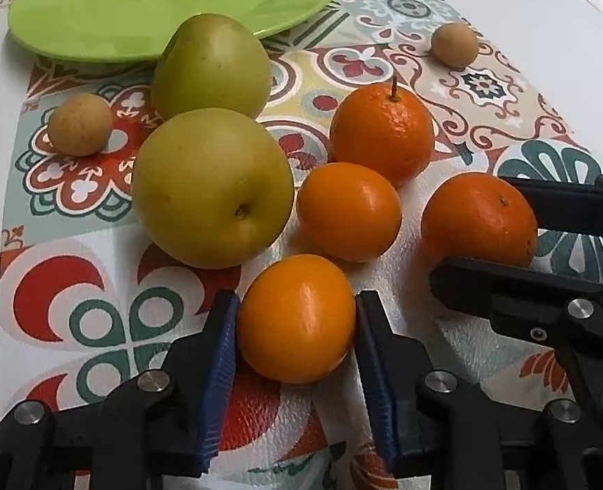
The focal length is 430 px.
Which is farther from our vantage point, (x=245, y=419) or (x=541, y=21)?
(x=541, y=21)

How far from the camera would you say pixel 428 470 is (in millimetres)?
71

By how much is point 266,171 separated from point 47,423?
85 millimetres

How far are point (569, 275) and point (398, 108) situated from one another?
100 millimetres

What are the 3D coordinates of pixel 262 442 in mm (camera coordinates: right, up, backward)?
(-11, -58, -114)

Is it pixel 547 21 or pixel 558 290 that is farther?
pixel 547 21

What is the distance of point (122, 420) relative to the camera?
69 millimetres

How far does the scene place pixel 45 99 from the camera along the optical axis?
7.02 inches

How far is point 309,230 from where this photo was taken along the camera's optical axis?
135 millimetres

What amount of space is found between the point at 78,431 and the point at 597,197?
0.161m

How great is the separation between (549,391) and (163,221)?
140 mm

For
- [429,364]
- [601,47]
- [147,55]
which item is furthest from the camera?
[601,47]

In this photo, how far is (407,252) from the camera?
5.99 inches

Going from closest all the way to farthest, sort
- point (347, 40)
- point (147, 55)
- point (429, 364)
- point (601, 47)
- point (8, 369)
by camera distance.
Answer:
point (429, 364) → point (8, 369) → point (147, 55) → point (347, 40) → point (601, 47)

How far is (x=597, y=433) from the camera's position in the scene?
60 millimetres

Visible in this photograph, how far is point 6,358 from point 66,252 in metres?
0.045

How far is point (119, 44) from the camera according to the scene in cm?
17.9

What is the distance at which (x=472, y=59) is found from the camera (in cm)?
21.1

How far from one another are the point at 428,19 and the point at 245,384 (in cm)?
25.5

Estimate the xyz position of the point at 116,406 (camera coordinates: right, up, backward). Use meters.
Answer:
(-0.035, -0.032, -0.072)

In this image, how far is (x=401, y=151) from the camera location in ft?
0.472

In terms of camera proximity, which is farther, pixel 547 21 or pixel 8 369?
pixel 547 21

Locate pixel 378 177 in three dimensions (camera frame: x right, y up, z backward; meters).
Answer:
(0.025, 0.022, -0.137)
